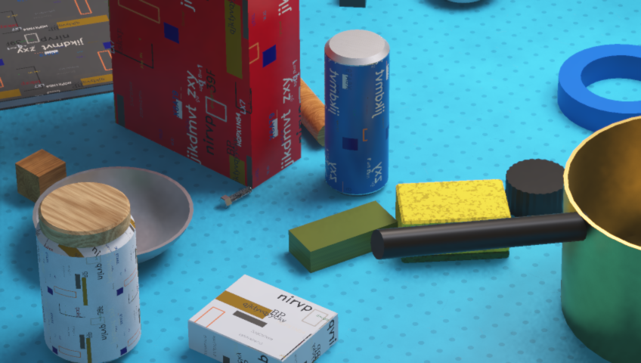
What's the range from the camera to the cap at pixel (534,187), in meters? 2.12 m.
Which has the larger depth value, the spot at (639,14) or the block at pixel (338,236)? The spot at (639,14).
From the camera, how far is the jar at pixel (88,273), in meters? 1.92 m.
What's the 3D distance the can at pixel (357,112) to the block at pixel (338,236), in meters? 0.11 m.
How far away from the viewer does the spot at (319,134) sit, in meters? 2.21 m.
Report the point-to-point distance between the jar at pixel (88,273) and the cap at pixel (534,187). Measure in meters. 0.40 m.
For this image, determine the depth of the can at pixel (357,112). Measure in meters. 2.11 m.
